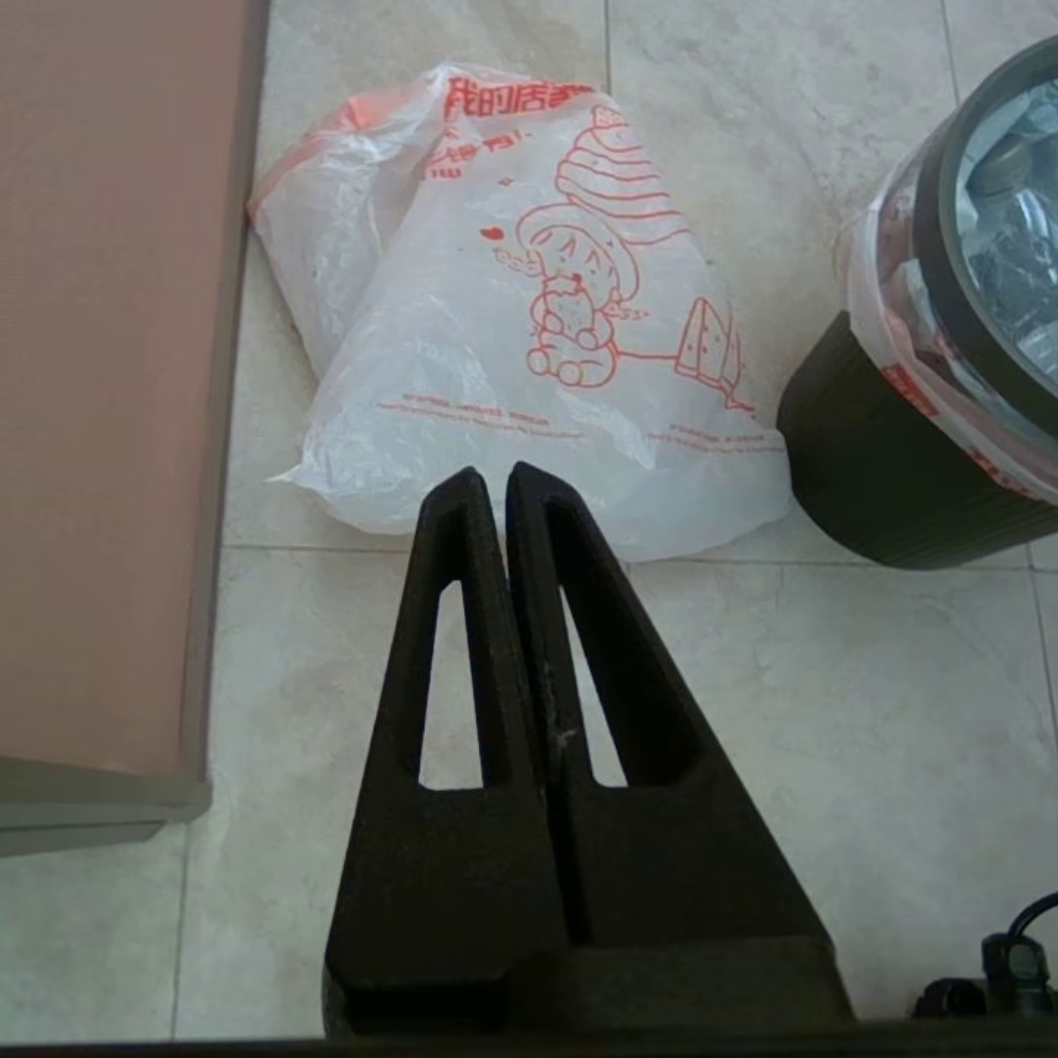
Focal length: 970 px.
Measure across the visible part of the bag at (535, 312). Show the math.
True size ≈ 30.5 cm
Edge pixels: (303, 337), (722, 293)
Size in the image = √((722 − 303)² + (337 − 293)²) = 421 px
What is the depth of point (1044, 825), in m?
0.669
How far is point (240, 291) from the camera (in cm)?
75.7
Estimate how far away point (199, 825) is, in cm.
64.7
